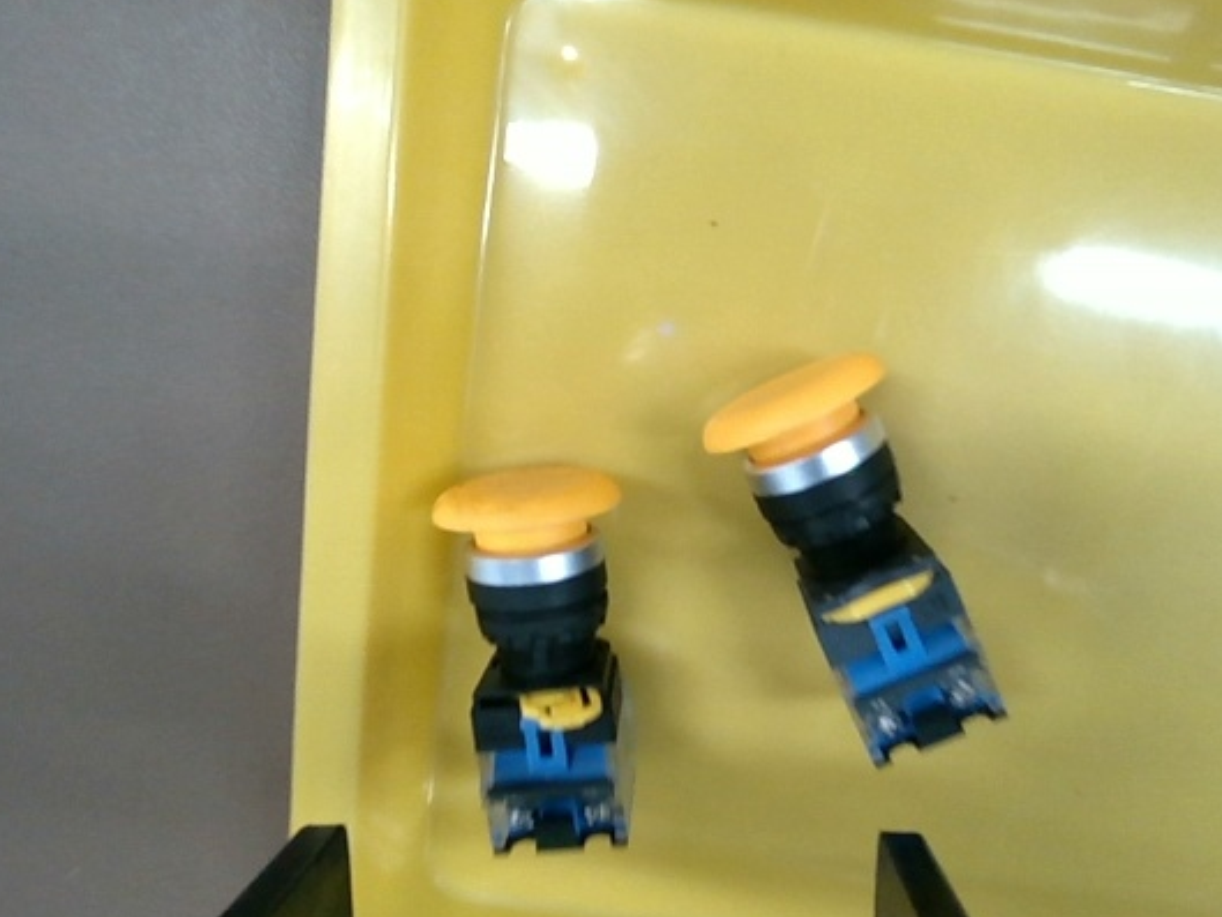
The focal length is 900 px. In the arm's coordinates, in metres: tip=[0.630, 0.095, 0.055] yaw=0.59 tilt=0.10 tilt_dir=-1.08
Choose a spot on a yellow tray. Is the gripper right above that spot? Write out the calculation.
Yellow tray: at (1103, 199)
Going straight down, the gripper lands at: (629, 781)
Gap right in the image ≈ 0.103 m
Gap up in the image ≈ 0.119 m
Image right, in the arm's axes = (cos(yaw), sin(yaw)) = (cos(0.59), sin(0.59)) = (0.831, 0.556)
Image up, in the arm's axes = (-sin(yaw), cos(yaw)) = (-0.556, 0.831)
Move = gap right * image right + gap up * image up = 0.103 * (0.831, 0.556) + 0.119 * (-0.556, 0.831) = (0.019, 0.156) m
Goal = tip + move = (0.630, 0.095) + (0.019, 0.156) = (0.649, 0.251) m
Length of the move = sqrt(0.019^2 + 0.156^2) = 0.157 m
Lined up (within 0.02 m)? 0.157 >= 0.02, so no
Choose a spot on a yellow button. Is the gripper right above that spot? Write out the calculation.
Yellow button: at (800, 412)
Going straight down, the gripper lands at: (629, 781)
Gap right in the image ≈ 0.034 m
Gap up in the image ≈ 0.078 m
Image right, in the arm's axes = (cos(yaw), sin(yaw)) = (cos(0.59), sin(0.59)) = (0.831, 0.556)
Image up, in the arm's axes = (-sin(yaw), cos(yaw)) = (-0.556, 0.831)
Move = gap right * image right + gap up * image up = 0.034 * (0.831, 0.556) + 0.078 * (-0.556, 0.831) = (-0.015, 0.084) m
Goal = tip + move = (0.630, 0.095) + (-0.015, 0.084) = (0.615, 0.179) m
Length of the move = sqrt((-0.015)^2 + 0.084^2) = 0.085 m
Lined up (within 0.02 m)? 0.085 >= 0.02, so no
